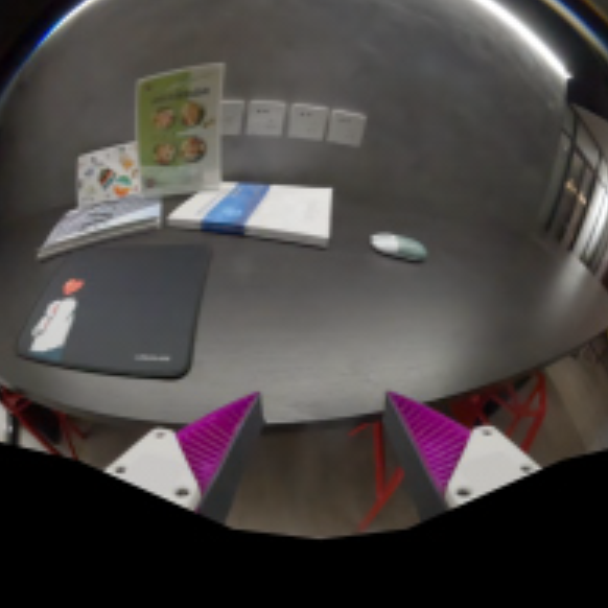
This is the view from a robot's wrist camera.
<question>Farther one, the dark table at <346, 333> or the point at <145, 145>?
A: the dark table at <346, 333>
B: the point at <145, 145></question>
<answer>B</answer>
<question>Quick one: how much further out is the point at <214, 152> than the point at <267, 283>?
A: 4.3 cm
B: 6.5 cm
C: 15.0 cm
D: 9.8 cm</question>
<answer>C</answer>
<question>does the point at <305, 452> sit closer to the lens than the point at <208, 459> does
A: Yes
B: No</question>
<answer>B</answer>
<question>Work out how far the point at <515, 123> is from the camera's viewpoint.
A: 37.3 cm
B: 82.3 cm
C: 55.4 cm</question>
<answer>C</answer>
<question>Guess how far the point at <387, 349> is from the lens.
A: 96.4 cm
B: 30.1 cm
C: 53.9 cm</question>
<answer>B</answer>
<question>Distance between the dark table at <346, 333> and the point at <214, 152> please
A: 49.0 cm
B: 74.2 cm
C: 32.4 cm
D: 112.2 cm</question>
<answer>A</answer>
